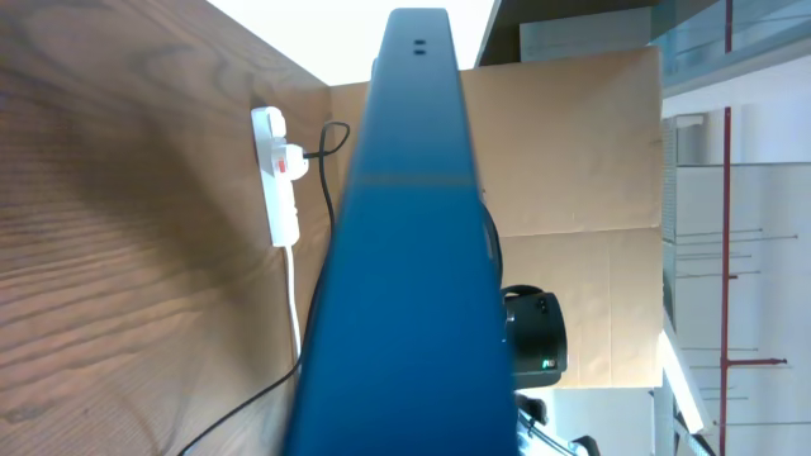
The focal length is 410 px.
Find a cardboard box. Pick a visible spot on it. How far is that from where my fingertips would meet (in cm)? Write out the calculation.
Where the fingertips would meet: pixel (404, 374), depth ≈ 9.5 cm
Cardboard box: pixel (561, 113), depth ≈ 93.4 cm
Ahead = object depth - fingertip depth = 93.4 - 9.5 = 83.9 cm
Right of the fingertips ≈ 34.9 cm
Down from the fingertips ≈ -29.6 cm
Distance = sqrt(ahead^2 + right^2 + down^2) = sqrt(83.9^2 + 34.9^2 + (-29.6)^2) = 95.6 cm
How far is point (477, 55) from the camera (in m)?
0.872
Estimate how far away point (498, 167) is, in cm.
97.5
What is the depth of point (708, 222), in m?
2.891
